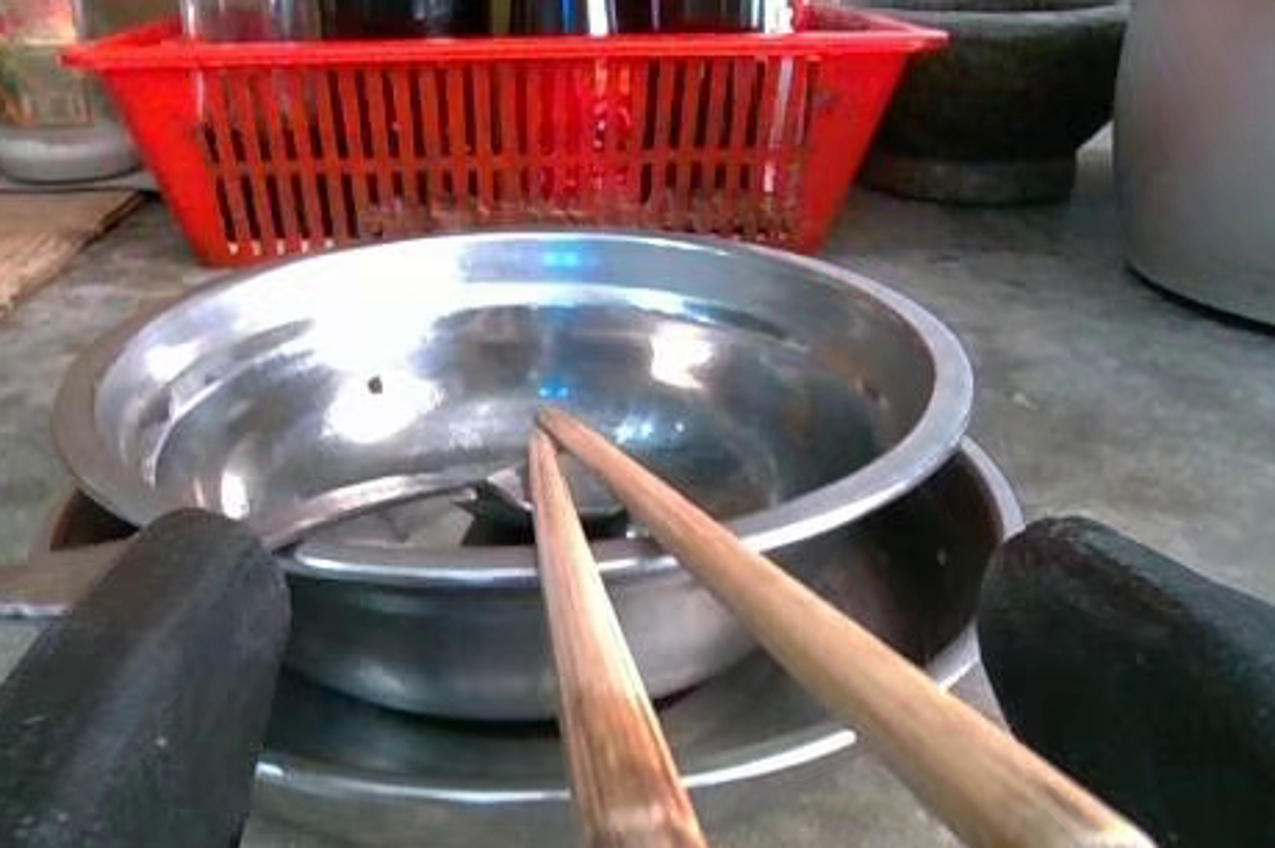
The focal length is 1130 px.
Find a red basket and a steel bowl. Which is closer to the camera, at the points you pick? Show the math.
Red basket: at (281, 151), depth ≈ 40.4 cm
Steel bowl: at (774, 381), depth ≈ 23.7 cm
Compare the depths: 23.7 < 40.4
Closer to the camera: steel bowl
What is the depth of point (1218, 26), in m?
0.335
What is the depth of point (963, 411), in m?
0.174
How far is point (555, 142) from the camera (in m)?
0.407
